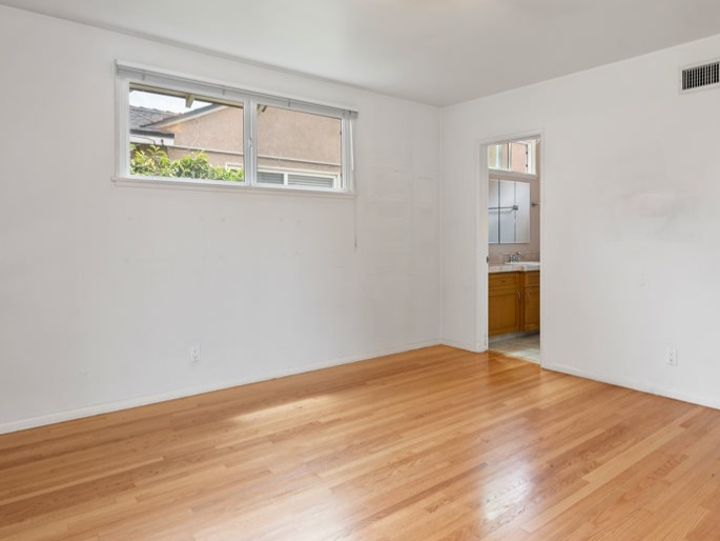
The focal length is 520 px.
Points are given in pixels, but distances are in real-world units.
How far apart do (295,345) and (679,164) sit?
3430 mm

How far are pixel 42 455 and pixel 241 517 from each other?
1479 millimetres

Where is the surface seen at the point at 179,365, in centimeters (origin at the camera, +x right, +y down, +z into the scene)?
(-132, 70, 412)

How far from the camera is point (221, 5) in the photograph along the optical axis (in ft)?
10.4

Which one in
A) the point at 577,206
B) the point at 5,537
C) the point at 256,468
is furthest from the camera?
the point at 577,206

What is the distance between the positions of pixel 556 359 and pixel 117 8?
4246mm

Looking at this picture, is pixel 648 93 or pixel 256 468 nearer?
pixel 256 468

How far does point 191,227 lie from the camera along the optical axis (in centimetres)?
411

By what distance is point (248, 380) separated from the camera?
14.5 feet

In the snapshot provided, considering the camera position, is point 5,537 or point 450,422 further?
point 450,422

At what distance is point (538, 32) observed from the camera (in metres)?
3.32

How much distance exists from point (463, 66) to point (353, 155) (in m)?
1.33

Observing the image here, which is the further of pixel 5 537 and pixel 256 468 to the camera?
pixel 256 468

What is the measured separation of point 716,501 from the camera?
2.28 m

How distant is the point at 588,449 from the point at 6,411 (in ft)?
11.6

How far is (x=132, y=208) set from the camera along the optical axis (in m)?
3.87

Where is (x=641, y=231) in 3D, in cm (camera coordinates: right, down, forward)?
(220, -31, 377)

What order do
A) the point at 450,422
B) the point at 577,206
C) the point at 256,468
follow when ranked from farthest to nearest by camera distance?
the point at 577,206
the point at 450,422
the point at 256,468

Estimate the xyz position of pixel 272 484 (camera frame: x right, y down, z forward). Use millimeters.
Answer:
(-413, 1056, 2715)

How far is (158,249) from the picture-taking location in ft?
13.1

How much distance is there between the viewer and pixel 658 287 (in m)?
3.70

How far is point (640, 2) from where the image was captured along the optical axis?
2814mm

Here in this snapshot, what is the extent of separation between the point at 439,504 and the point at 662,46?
3484 mm
